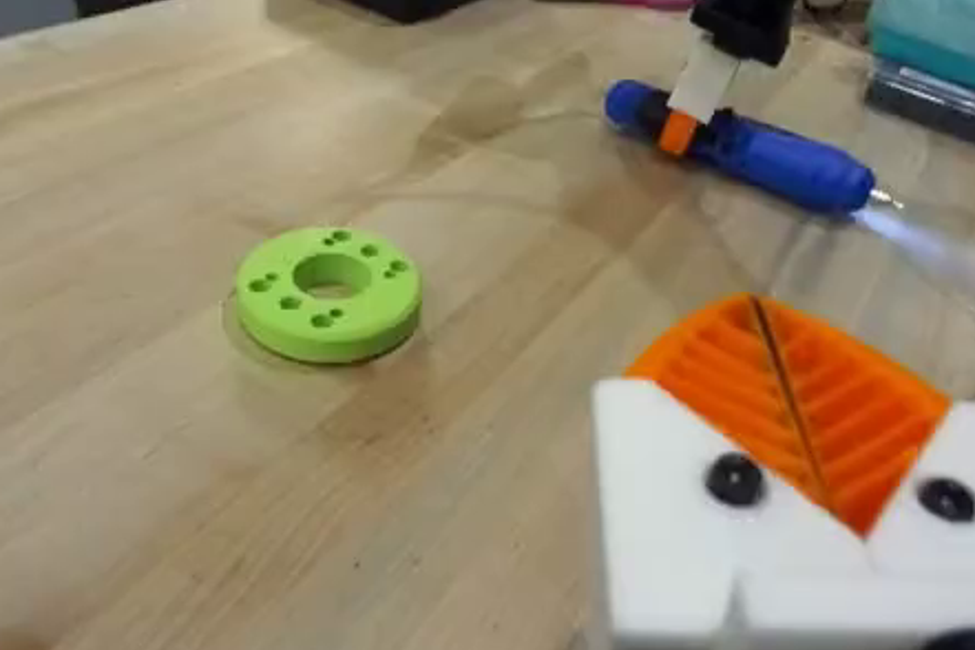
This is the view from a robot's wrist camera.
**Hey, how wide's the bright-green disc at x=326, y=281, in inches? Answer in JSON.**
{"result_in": 3.4}

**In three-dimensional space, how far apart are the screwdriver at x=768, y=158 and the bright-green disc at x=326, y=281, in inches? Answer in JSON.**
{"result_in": 12.9}

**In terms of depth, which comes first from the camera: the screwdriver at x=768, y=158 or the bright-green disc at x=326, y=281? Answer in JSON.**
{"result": "bright-green disc"}

